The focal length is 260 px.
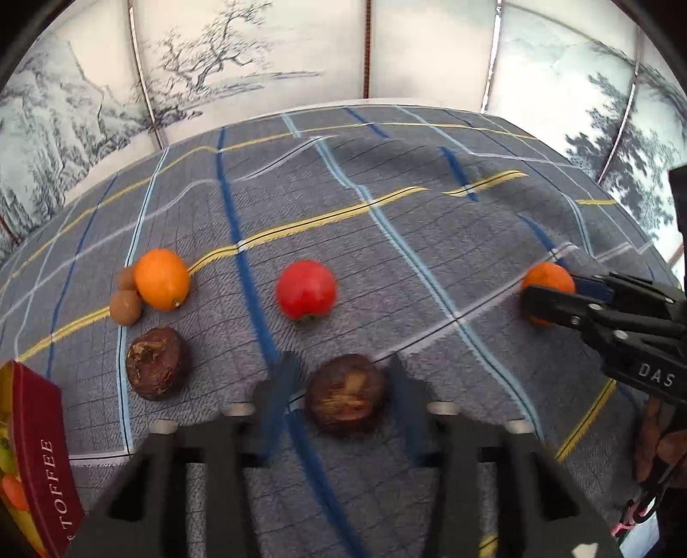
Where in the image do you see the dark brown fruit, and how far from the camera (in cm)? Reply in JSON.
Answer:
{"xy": [344, 400], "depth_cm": 9.7}

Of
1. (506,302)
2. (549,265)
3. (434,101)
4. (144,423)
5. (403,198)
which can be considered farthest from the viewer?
(434,101)

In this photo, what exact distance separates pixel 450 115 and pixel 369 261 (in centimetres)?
44.6

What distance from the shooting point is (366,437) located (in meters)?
0.109

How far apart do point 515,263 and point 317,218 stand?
0.508 feet

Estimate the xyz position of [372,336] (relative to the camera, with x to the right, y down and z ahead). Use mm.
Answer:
(17, 24, 140)

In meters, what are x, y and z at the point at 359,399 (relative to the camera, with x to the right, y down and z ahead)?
(0.007, 0.042, 0.097)

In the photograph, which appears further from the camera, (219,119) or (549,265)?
(219,119)

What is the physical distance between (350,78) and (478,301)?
24.39 inches

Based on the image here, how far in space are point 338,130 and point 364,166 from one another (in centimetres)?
12.6

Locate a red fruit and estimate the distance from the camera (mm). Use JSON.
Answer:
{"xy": [306, 289], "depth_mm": 132}

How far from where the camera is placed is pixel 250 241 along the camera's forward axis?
0.593 feet

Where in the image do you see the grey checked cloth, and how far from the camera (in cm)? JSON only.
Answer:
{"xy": [429, 223], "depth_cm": 19.4}

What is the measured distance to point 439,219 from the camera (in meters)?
0.196

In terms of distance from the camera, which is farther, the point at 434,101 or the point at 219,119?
the point at 434,101

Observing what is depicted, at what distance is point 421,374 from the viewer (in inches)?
5.00

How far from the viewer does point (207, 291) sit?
156mm

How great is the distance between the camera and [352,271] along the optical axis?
16.6cm

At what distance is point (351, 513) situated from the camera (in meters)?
0.087

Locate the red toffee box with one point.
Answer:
(43, 463)

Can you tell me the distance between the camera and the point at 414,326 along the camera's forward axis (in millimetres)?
143
